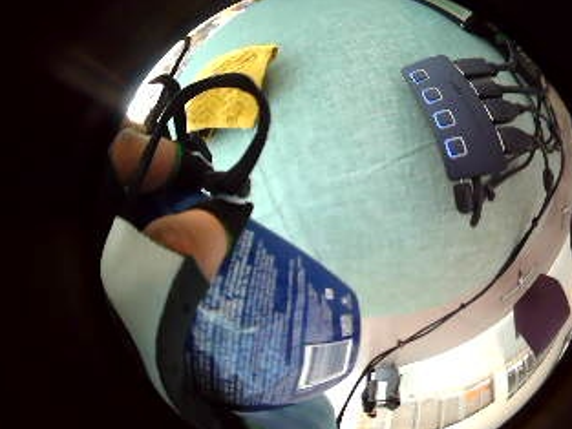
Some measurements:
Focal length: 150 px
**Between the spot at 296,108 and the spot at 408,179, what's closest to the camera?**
The spot at 408,179.

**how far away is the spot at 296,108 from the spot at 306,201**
About 86 millimetres.

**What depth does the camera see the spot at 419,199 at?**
About 82 millimetres.

